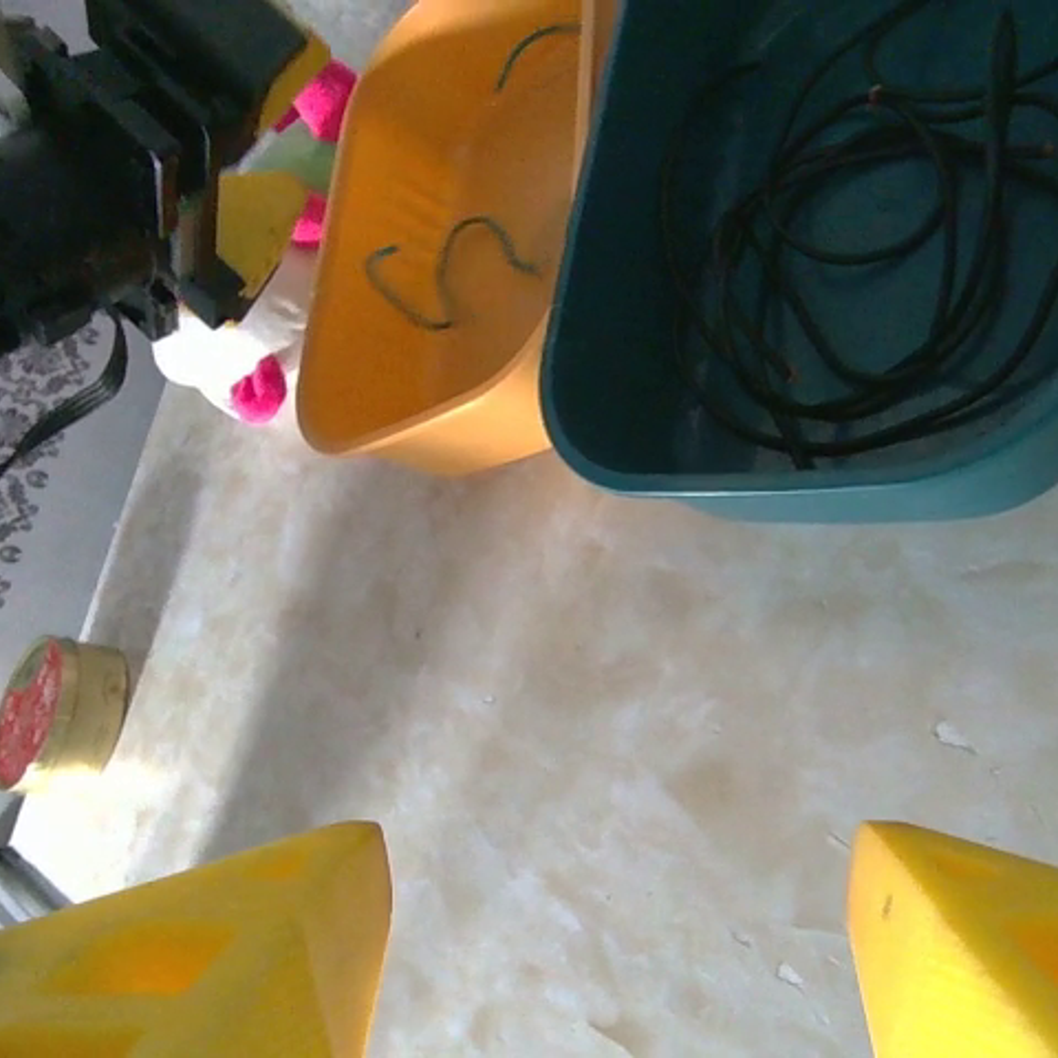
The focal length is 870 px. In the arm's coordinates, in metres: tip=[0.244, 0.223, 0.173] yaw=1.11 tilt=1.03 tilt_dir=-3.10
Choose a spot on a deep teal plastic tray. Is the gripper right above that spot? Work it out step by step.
Deep teal plastic tray: pixel (624, 419)
Going straight down, the gripper lands at: (1034, 883)
Error right in the picture ~ -0.094 m
Error up in the picture ~ 0.147 m
Picture right, in the arm's axes = (cos(yaw), sin(yaw)) = (cos(1.11), sin(1.11)) = (0.445, 0.896)
Picture up, in the arm's axes = (-sin(yaw), cos(yaw)) = (-0.896, 0.445)
Move = error right * picture right + error up * picture up = -0.094 * (0.445, 0.896) + 0.147 * (-0.896, 0.445) = (-0.174, -0.019) m
Target = tip + move = (0.244, 0.223) + (-0.174, -0.019) = (0.070, 0.204) m
Length of the move = sqrt((-0.174)**2 + (-0.019)**2) = 0.175 m
Lined up (within 0.02 m)? 0.175 >= 0.02, so no
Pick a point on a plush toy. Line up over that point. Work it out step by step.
Plush toy: pixel (243, 364)
Going straight down, the gripper lands at: (1034, 883)
Error right in the picture ~ -0.335 m
Error up in the picture ~ 0.261 m
Picture right, in the arm's axes = (cos(yaw), sin(yaw)) = (cos(1.11), sin(1.11)) = (0.445, 0.896)
Picture up, in the arm's axes = (-sin(yaw), cos(yaw)) = (-0.896, 0.445)
Move = error right * picture right + error up * picture up = -0.335 * (0.445, 0.896) + 0.261 * (-0.896, 0.445) = (-0.383, -0.184) m
Target = tip + move = (0.244, 0.223) + (-0.383, -0.184) = (-0.139, 0.039) m
Length of the move = sqrt((-0.383)**2 + (-0.184)**2) = 0.425 m
Lined up already (within 0.02 m)? 0.425 >= 0.02, so no
